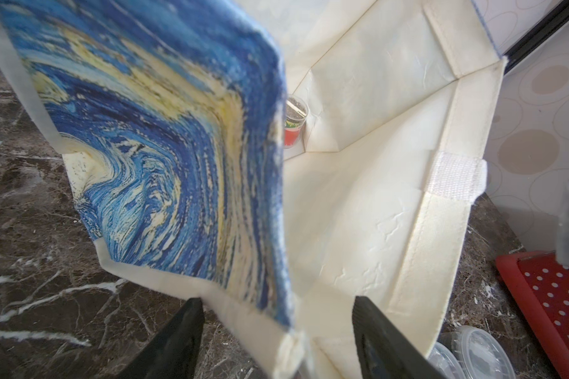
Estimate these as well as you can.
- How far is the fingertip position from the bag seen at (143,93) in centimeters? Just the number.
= 10.1
